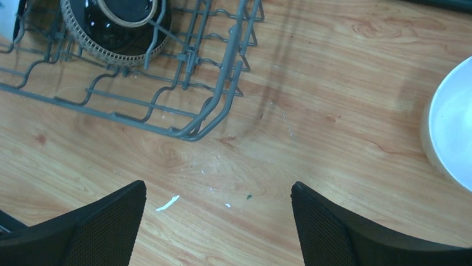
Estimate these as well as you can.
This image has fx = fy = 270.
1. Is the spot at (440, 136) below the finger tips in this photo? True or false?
false
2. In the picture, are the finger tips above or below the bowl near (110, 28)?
below
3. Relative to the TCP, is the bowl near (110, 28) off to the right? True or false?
false
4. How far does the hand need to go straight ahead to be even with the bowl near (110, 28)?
16.8 centimetres
